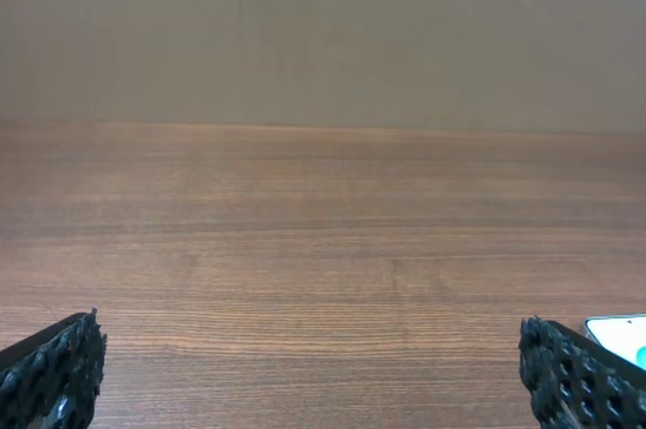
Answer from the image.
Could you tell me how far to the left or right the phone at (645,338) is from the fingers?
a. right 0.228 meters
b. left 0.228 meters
a
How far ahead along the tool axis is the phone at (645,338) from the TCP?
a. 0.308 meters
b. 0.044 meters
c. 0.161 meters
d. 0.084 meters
c
